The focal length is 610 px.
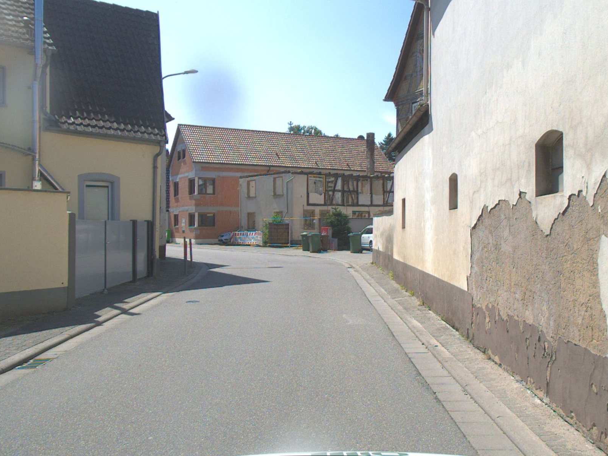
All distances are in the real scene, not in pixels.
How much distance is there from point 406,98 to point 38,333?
18.0 meters

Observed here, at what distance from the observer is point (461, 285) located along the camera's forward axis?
8266 millimetres

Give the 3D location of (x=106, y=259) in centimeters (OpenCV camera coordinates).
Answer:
(-455, 70, 1434)

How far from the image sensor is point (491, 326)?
22.6 feet

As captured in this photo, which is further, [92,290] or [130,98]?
[130,98]

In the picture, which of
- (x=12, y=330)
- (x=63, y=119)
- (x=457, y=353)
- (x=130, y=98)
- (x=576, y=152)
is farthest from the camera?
(x=130, y=98)

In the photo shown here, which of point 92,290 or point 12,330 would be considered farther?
point 92,290

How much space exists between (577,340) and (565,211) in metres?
0.94

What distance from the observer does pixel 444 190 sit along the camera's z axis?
378 inches

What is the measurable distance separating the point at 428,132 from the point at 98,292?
831 centimetres

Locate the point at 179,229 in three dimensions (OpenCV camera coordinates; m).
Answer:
(-11.91, 0.16, 59.04)

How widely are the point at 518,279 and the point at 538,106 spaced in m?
1.58

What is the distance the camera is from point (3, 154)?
15950mm

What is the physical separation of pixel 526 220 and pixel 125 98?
50.9 feet

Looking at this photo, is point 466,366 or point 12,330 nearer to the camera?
point 466,366

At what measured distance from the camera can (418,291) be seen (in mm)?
12315

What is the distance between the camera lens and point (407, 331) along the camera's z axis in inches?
353

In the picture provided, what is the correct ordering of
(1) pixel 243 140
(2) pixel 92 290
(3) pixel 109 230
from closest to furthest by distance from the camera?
(2) pixel 92 290 < (3) pixel 109 230 < (1) pixel 243 140

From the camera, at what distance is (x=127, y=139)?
57.9 feet

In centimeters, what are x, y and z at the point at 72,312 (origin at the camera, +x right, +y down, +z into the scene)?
(-420, 147, 1132)

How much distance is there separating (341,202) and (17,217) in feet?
125

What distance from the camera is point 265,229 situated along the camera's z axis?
48.9m

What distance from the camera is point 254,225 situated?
5271 centimetres
